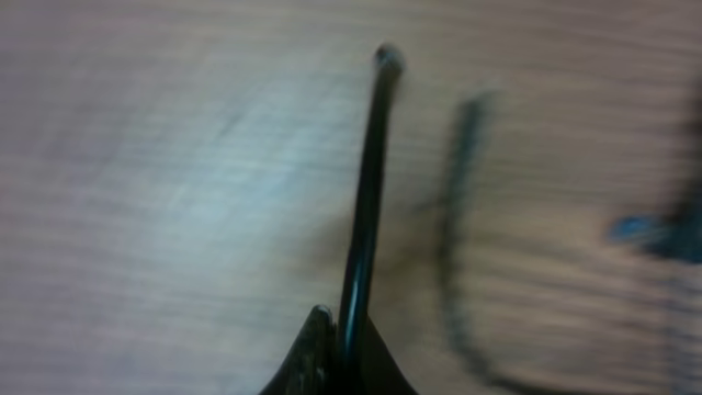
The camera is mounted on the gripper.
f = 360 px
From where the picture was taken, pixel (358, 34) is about 150 millimeters away.
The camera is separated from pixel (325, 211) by 146 millimeters.
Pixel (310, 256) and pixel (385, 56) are 89 millimeters apart.
